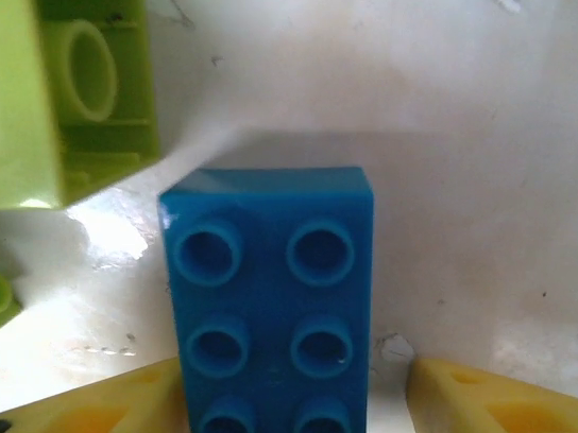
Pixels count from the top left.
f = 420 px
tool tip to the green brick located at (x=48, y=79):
75 mm
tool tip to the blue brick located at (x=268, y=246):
45 mm
